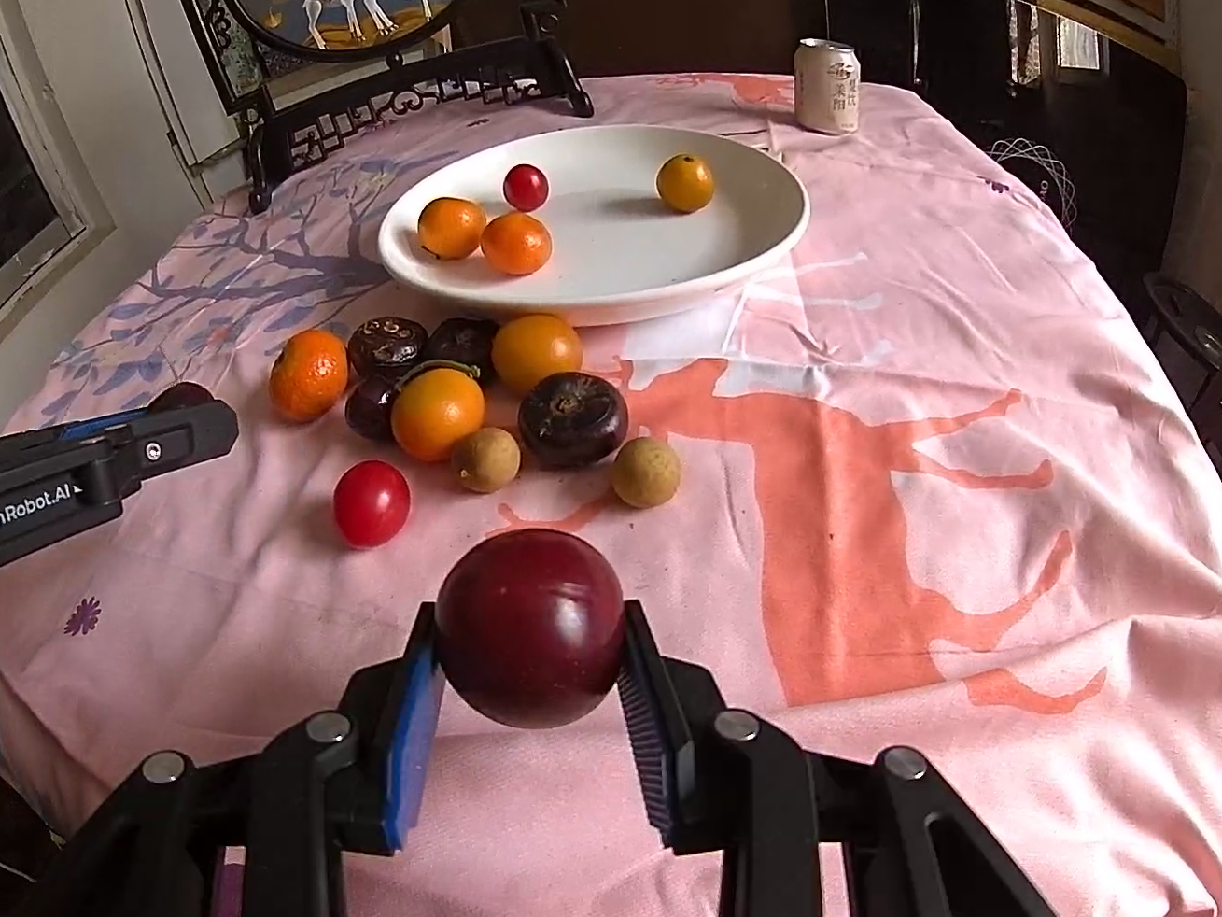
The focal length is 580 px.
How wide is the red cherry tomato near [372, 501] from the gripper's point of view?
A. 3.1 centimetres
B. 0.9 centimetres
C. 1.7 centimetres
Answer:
A
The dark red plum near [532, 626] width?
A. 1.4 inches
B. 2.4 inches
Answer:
A
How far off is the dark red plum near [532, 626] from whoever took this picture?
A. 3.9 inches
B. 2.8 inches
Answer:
A
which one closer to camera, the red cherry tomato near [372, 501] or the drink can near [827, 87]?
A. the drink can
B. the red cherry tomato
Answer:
B
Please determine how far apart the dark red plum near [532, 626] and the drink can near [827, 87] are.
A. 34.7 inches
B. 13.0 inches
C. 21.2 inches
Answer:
C
